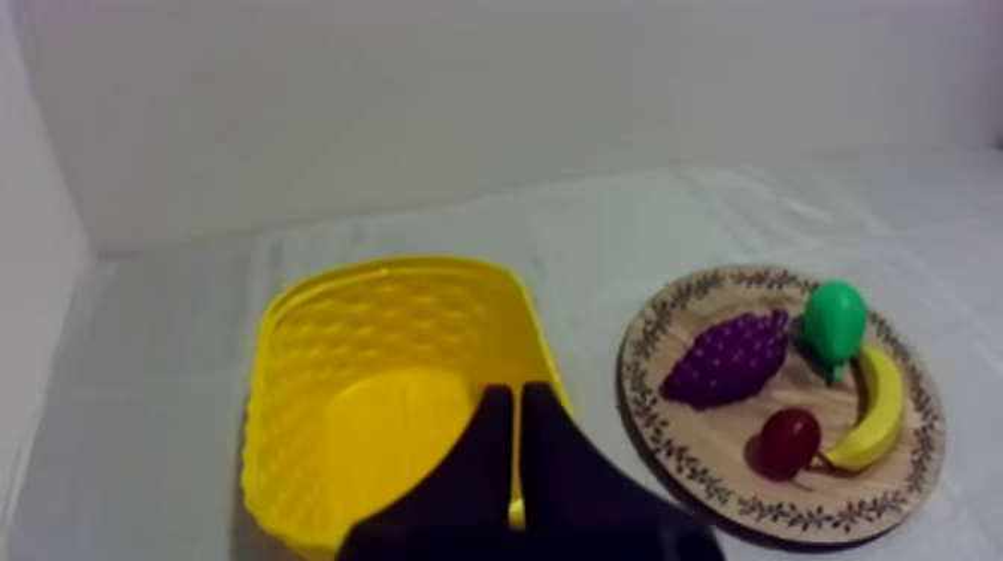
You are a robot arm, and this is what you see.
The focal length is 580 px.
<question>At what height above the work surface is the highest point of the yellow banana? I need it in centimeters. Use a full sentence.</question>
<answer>Measured up from the work surface, the highest point of the yellow banana is at 4 centimetres.</answer>
